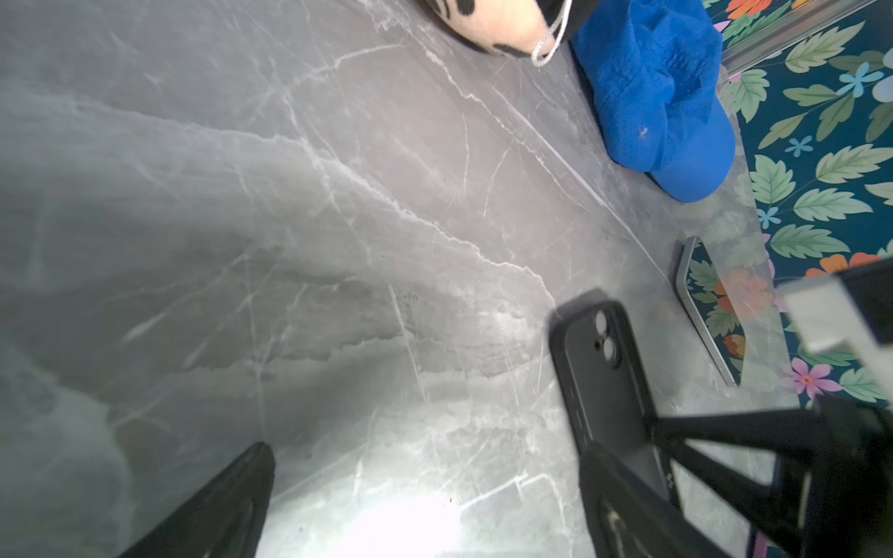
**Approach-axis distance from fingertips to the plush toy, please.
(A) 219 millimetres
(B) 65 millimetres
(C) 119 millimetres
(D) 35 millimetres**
(C) 119 millimetres

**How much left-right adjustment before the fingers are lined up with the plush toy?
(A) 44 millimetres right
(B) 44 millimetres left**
(A) 44 millimetres right

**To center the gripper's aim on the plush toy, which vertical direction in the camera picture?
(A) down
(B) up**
(B) up

